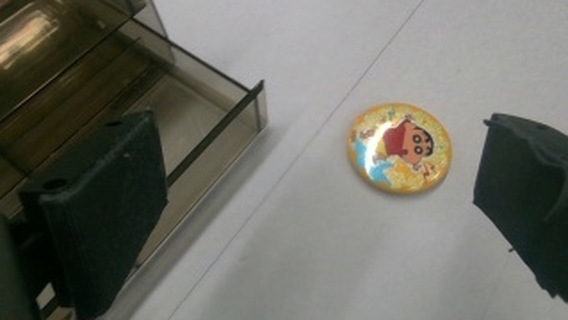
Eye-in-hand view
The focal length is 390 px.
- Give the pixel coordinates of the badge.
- (399, 148)
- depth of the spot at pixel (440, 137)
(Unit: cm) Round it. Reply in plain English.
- In camera coordinates, the spot at pixel (440, 137) has a depth of 16 cm.
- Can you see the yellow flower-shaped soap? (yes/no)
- no
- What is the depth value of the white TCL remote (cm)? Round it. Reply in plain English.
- I don't see any white TCL remote in this image.
